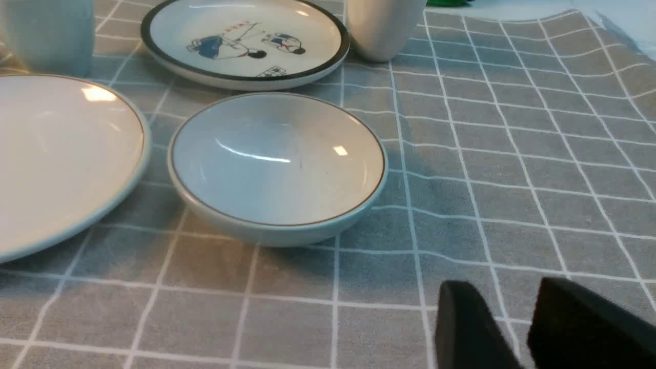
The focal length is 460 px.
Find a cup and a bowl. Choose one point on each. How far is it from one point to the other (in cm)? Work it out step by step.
Cup: at (49, 34), depth ≈ 35.4 cm
Bowl: at (277, 163), depth ≈ 32.2 cm
Difference in the image plane ≈ 20.4 cm
Depth difference = 35.4 - 32.2 = 3.2 cm
Distance = √(difference in the image plane² + depth difference²) = √(20.4² + 3.2²) = 20.6 cm
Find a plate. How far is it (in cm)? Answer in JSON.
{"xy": [56, 154], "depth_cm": 30.7}
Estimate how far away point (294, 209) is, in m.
0.298
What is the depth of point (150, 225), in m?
0.282
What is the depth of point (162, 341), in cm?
22.9
